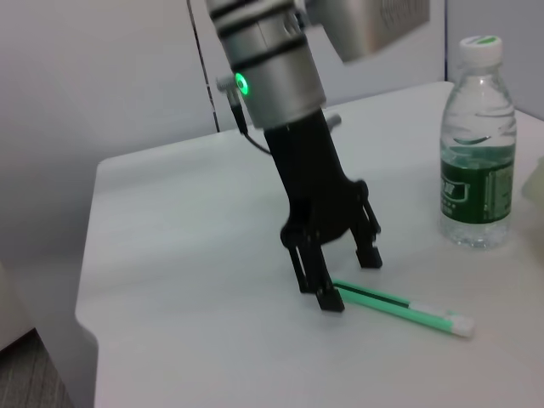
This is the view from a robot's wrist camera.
The distance from the camera to the point at (x=234, y=256) is 517 millimeters.
Straight-line distance, the point at (x=199, y=286) to the point at (x=341, y=297): 136 millimeters.
Between the point at (x=199, y=286) and the point at (x=321, y=354), the lens is nearest to the point at (x=321, y=354).
The estimated depth of the point at (x=297, y=353) from the camera is 389 millimeters.
The camera's distance to the point at (x=65, y=134) is greater than its distance to the point at (x=341, y=297) by 371 millimeters.
The depth of the point at (x=53, y=121) is 788 millimeters.
